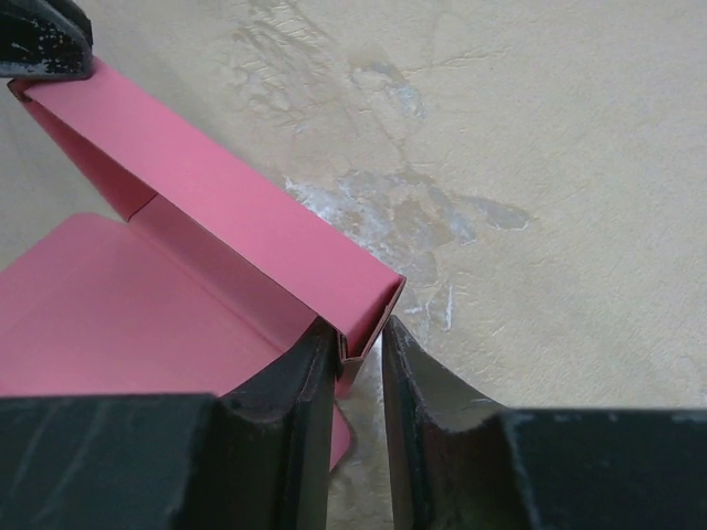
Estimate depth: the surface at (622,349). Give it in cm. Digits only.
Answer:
18.7
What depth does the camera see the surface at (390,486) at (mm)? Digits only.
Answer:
168
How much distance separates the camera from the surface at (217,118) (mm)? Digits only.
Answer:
218
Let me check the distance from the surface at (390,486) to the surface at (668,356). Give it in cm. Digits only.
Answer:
13.2
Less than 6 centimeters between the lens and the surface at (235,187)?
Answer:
nope
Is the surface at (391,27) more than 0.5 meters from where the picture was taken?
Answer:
nope
